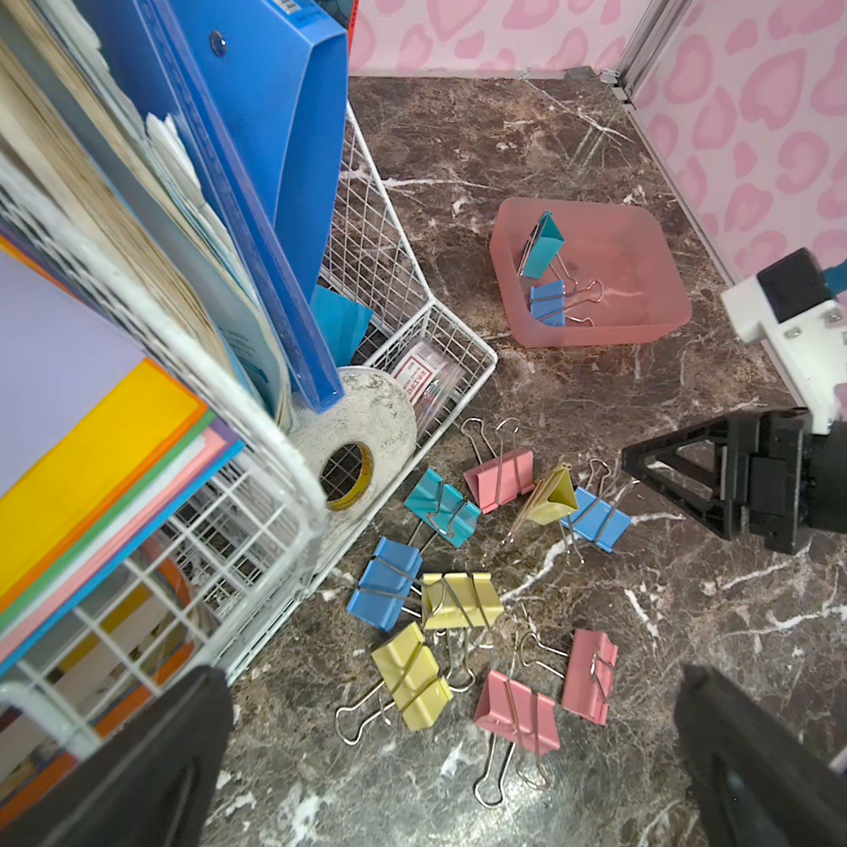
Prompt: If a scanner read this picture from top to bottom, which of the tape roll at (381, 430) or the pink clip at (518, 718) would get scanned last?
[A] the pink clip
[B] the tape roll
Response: A

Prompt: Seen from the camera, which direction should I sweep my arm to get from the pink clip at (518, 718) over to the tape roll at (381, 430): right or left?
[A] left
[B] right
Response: A

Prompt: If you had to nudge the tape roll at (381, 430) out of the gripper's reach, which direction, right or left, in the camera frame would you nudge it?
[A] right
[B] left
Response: B

